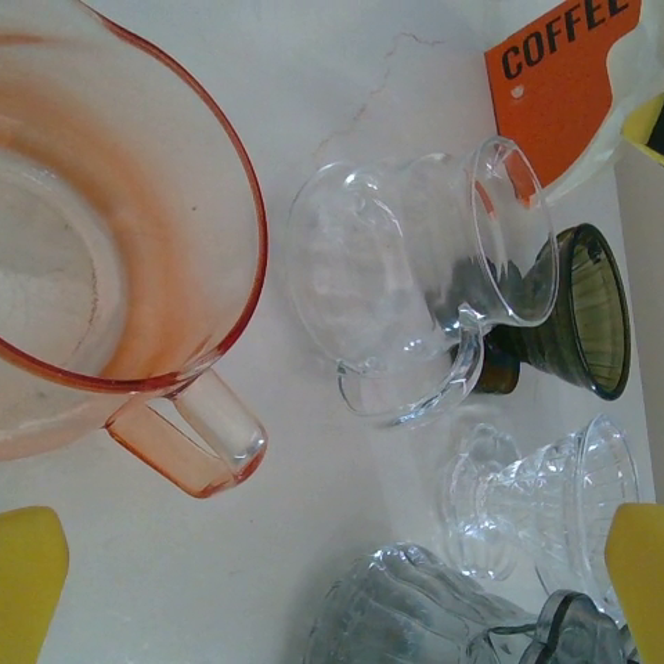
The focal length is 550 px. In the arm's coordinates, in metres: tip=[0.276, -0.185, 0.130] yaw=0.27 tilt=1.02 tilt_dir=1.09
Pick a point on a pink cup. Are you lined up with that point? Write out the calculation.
Pink cup: pixel (180, 298)
Where the gripper would land if lowered straight down: (64, 500)
Error right in the image ≈ 0.017 m
Error up in the image ≈ 0.063 m
Image right, in the arm's axes = (cos(yaw), sin(yaw)) = (cos(0.27), sin(0.27)) = (0.964, 0.267)
Image up, in the arm's axes = (-sin(yaw), cos(yaw)) = (-0.267, 0.964)
Move = error right × image right + error up × image up = 0.017 × (0.964, 0.267) + 0.063 × (-0.267, 0.964) = (0.000, 0.065) m
Target = tip + move = (0.276, -0.185) + (0.000, 0.065) = (0.276, -0.120) m
Distance to move = √(0.000² + 0.065²) = 0.065 m
Lined up (within 0.02 m)? 0.065 ≥ 0.02, so no
